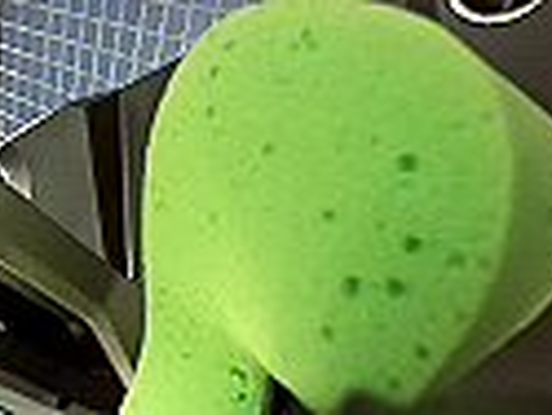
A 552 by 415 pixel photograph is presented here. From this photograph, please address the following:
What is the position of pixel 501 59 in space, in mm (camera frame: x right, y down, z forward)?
(130, -86, 239)

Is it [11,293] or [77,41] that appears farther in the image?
[77,41]

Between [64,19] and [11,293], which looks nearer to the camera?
[11,293]

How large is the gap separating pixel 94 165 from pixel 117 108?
74 millimetres

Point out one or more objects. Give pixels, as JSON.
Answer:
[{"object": "bright green sponge", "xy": [342, 200]}]

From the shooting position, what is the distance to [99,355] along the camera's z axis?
20.6cm

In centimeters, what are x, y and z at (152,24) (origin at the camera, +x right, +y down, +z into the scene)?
(-21.9, -32.6, 66.6)

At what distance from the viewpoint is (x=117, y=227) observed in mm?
408

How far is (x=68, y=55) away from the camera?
767 mm

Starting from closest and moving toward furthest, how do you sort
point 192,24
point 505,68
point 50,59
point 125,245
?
point 505,68 < point 125,245 < point 192,24 < point 50,59

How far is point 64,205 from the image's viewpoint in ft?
1.378

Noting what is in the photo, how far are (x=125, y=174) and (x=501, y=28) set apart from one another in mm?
356

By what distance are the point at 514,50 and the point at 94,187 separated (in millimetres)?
373

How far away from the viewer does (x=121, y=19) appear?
69.3 centimetres

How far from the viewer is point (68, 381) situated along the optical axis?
0.603ft

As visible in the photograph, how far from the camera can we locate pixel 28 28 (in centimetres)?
80.8

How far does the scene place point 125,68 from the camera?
70.9cm

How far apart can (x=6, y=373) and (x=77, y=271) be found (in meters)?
0.054
